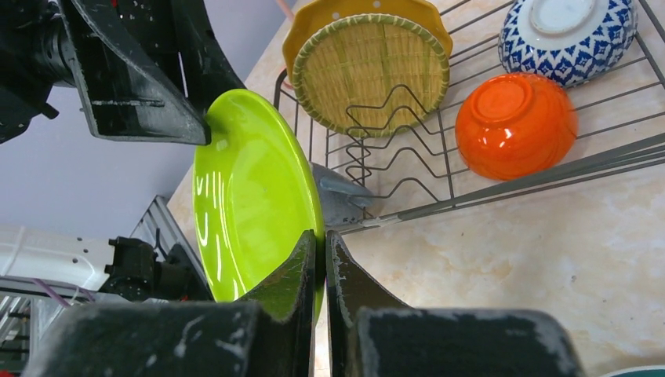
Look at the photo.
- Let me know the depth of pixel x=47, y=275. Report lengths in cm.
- 45.7 cm
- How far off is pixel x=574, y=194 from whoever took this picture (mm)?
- 313 mm
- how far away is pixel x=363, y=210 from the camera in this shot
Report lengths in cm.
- 41.7 cm
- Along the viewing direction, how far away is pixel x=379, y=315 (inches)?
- 1.4 in
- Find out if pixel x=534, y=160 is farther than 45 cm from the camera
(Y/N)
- N
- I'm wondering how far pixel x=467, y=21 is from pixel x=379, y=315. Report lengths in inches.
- 20.7 in
